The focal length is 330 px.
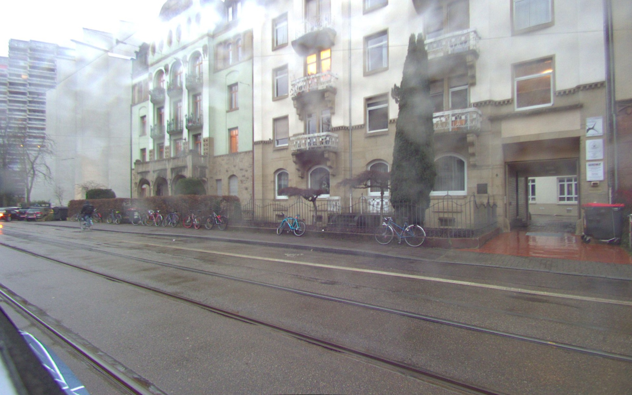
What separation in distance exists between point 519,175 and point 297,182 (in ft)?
45.6

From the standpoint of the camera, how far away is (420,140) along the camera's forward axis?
37.7 feet

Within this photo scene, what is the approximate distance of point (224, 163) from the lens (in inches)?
1052

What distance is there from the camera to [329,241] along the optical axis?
41.1 feet

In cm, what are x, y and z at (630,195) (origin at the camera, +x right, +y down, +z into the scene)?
(1055, -5, 1085)

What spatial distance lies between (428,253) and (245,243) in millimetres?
6763

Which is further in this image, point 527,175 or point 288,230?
point 527,175

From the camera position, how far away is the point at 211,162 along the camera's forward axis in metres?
27.3

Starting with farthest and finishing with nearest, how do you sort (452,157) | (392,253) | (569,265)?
(452,157), (392,253), (569,265)

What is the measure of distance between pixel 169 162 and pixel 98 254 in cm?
1918

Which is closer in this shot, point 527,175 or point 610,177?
point 610,177

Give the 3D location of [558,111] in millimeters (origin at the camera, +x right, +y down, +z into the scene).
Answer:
(10035, -3347, 13337)

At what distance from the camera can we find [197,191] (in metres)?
21.8

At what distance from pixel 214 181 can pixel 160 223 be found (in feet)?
23.9

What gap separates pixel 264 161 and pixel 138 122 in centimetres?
2021

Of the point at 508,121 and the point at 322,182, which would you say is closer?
the point at 508,121

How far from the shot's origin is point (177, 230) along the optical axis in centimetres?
1869

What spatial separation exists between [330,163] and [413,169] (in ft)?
27.1

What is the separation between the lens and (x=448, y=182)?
16.4 meters

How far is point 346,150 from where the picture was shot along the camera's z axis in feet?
64.2

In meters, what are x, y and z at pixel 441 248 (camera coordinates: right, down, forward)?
(4.15, 1.61, 10.43)

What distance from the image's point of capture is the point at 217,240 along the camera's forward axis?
13.7 m

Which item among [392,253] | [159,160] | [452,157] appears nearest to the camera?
[392,253]
